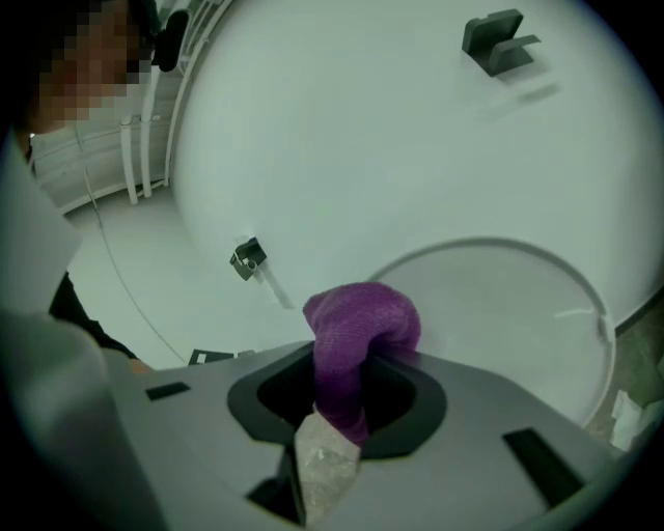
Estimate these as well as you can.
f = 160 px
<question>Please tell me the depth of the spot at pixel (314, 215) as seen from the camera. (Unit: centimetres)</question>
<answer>It's about 47.9 cm away.</answer>
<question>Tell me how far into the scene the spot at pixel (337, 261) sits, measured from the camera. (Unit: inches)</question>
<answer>I'd estimate 20.1 in.</answer>
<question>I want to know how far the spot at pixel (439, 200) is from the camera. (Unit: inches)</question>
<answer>It's about 11.9 in away.</answer>
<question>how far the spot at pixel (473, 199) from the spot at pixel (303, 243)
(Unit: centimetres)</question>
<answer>That's roughly 51.1 cm.</answer>
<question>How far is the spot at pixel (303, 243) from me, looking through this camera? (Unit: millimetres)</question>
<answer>Its depth is about 547 mm.</answer>
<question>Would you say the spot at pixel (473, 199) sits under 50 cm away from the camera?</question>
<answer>yes</answer>
